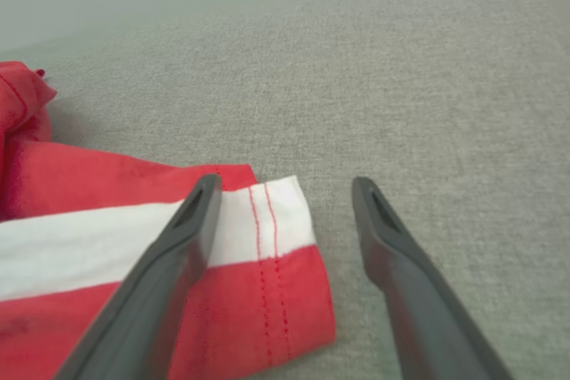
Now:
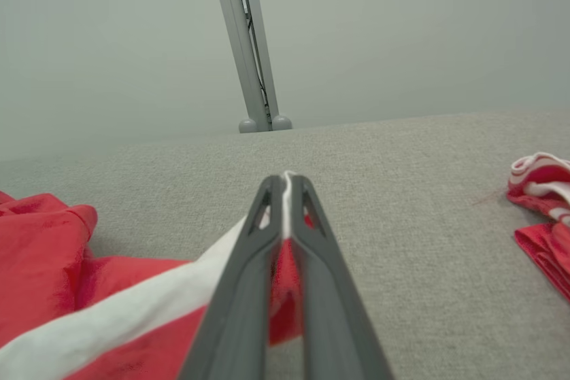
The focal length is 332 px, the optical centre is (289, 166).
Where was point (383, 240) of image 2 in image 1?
[495, 91]
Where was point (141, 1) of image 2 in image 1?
out of view
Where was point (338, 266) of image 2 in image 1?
on the gripper
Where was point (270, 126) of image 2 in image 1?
hidden
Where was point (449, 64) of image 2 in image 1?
out of view
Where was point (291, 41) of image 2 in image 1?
out of view
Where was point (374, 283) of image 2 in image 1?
[489, 142]
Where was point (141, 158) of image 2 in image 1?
[163, 24]
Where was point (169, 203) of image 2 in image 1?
[199, 64]
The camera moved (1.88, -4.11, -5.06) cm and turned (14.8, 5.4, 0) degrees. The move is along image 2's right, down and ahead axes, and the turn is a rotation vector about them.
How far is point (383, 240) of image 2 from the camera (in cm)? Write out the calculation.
In image 1: (495, 91)
Lens distortion: small
Corrected for the turn = (495, 91) rotated by (-14.8, -5.4, 0) degrees = (450, 180)
Shift in x = 450 - 383 = 67 px
Pixels from centre = 450 - 289 = 161 px
Depth = (focal length × move right - pixels from centre × move ahead) / shift = (332 × 1.88 - 161 × (-5.06)) / 67 = (624.16 - (-814.66)) / 67 = 1438.82 / 67 = 21.5 cm
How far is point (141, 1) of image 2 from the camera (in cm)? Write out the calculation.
In image 1: out of view, so can't triangulate
Estimated depth ≈ 57.2 cm
